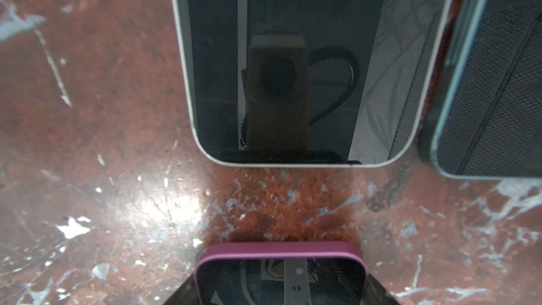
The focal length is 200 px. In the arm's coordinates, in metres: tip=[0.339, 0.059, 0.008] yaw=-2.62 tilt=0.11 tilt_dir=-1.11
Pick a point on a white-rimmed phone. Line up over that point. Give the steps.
White-rimmed phone: pixel (309, 34)
Spot straight below the gripper: (275, 282)
Error right in the image ≈ 0.009 m
Error up in the image ≈ 0.093 m
Image right, in the arm's axes = (cos(yaw), sin(yaw)) = (cos(-2.62), sin(-2.62)) = (-0.867, -0.498)
Image up, in the arm's axes = (-sin(yaw), cos(yaw)) = (0.498, -0.867)
Move = error right × image right + error up × image up = 0.009 × (-0.867, -0.498) + 0.093 × (0.498, -0.867) = (0.039, -0.085) m
New position = tip + move = (0.339, 0.059) + (0.039, -0.085) = (0.378, -0.026) m
Distance to move = √(0.039² + (-0.085)²) = 0.094 m
Already lined up (within 0.02 m)? 0.094 ≥ 0.02, so no
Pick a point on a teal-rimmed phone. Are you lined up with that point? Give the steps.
Teal-rimmed phone: pixel (499, 95)
Spot straight below the gripper: (275, 282)
Error right in the image ≈ 0.068 m
Error up in the image ≈ 0.078 m
Image right, in the arm's axes = (cos(yaw), sin(yaw)) = (cos(-2.62), sin(-2.62)) = (-0.867, -0.498)
Image up, in the arm's axes = (-sin(yaw), cos(yaw)) = (0.498, -0.867)
Move = error right × image right + error up × image up = 0.068 × (-0.867, -0.498) + 0.078 × (0.498, -0.867) = (-0.020, -0.101) m
New position = tip + move = (0.339, 0.059) + (-0.020, -0.101) = (0.319, -0.042) m
Distance to move = √((-0.020)² + (-0.101)²) = 0.103 m
Lined up (within 0.02 m)? 0.103 ≥ 0.02, so no
